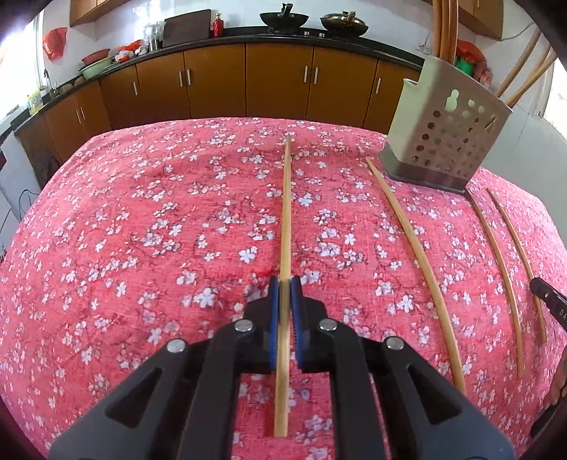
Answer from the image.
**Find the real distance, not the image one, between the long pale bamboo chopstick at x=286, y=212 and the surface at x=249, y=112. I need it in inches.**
From the long pale bamboo chopstick at x=286, y=212 to the surface at x=249, y=112 it is 51.1 inches.

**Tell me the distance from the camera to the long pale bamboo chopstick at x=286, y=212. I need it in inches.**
The long pale bamboo chopstick at x=286, y=212 lies at roughly 6.4 inches from the camera.

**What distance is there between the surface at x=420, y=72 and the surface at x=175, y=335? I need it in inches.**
The vector from the surface at x=420, y=72 to the surface at x=175, y=335 has a length of 61.8 inches.

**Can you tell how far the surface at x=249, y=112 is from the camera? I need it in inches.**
The range from the camera to the surface at x=249, y=112 is 47.8 inches.

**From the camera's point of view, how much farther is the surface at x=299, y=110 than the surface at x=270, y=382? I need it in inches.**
Subtracting the depth of the surface at x=270, y=382 from that of the surface at x=299, y=110 gives 43.4 inches.

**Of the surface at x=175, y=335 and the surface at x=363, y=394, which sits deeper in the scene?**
When the surface at x=175, y=335 and the surface at x=363, y=394 are compared by camera distance, the farther is the surface at x=175, y=335.

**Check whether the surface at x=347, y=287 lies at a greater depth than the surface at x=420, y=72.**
No

